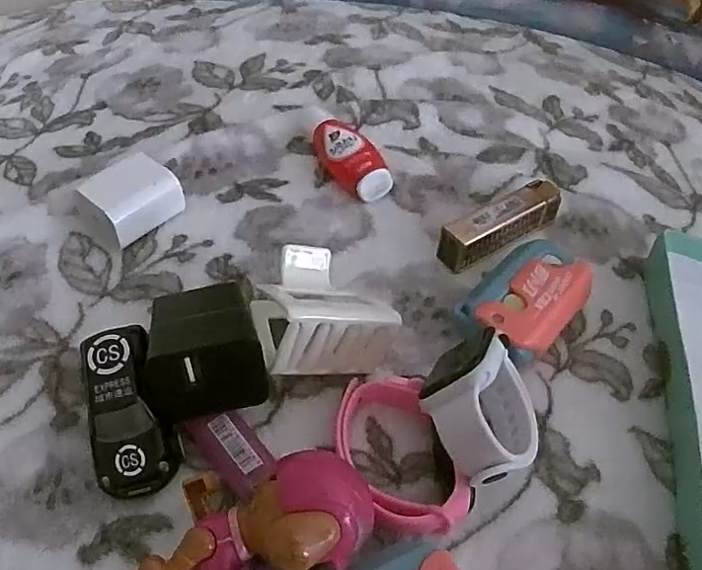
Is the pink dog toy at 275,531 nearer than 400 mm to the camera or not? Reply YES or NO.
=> YES
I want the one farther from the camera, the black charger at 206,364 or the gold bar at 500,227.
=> the gold bar
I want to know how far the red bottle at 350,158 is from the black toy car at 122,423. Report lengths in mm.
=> around 184 mm
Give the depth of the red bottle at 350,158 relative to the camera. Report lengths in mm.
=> around 322 mm
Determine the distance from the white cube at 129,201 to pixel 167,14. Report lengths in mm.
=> around 293 mm
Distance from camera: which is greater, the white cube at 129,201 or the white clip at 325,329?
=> the white cube
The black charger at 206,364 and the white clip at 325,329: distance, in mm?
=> around 46 mm
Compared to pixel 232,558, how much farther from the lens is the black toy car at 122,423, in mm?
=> around 35 mm
